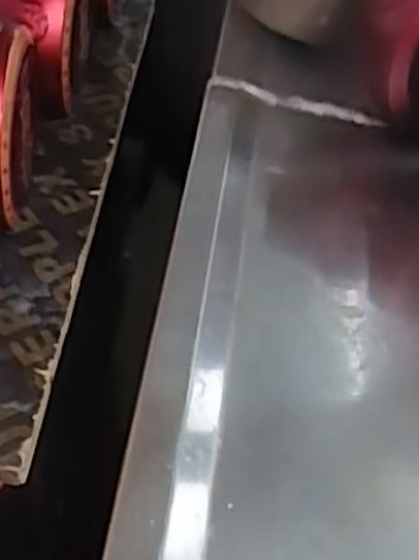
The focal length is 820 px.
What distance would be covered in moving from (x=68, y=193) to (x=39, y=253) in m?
0.07

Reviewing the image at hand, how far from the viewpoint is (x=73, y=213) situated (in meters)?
0.62

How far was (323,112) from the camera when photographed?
2.222 feet

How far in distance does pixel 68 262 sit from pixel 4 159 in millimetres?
92

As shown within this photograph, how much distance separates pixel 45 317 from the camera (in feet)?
1.77

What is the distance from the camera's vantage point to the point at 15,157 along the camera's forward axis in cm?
55.0

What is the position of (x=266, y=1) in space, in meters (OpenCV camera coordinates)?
(0.044, -0.225, 0.725)

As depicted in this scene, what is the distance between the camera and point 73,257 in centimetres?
58.1

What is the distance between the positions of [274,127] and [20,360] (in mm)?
295

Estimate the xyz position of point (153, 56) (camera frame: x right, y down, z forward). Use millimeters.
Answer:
(-69, -259, 1015)

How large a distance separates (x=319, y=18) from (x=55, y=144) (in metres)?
0.24

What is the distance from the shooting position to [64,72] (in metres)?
0.64

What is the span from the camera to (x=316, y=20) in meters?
0.74

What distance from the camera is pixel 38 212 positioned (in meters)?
0.62

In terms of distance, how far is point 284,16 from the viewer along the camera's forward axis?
2.421 ft

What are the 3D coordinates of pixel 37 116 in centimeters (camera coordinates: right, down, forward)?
(-14.4, -13.4, 69.8)

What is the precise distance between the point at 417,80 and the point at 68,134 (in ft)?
0.91
